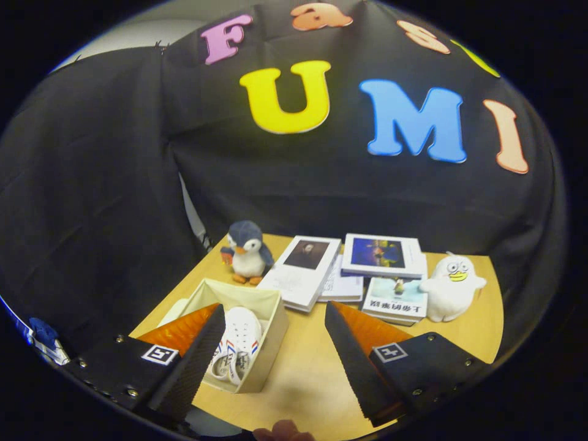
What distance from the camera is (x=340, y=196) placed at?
0.713 metres

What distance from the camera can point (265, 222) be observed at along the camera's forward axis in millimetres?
891

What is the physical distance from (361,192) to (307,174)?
0.686ft

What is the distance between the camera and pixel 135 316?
0.666 m

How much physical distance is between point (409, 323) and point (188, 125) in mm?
1190

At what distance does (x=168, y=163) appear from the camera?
34.09 inches

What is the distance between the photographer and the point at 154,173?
0.798 metres

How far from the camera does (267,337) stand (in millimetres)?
291

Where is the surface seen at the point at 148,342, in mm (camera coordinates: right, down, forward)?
(-74, 73, 64)

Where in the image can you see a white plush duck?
(452, 286)

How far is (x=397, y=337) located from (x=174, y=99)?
46.12 inches

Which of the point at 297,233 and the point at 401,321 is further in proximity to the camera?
the point at 297,233

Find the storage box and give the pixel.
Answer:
[270, 318]

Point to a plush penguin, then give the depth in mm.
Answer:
(247, 252), 532 mm

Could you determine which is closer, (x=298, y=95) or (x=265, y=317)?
(x=265, y=317)

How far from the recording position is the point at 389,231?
0.709 metres

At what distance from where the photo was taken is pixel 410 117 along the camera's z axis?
47.2 centimetres

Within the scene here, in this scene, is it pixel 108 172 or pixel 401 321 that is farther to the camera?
pixel 108 172

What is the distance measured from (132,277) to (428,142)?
136.4 centimetres

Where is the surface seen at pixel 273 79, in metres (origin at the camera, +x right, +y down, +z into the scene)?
(-0.056, -0.575, 0.542)
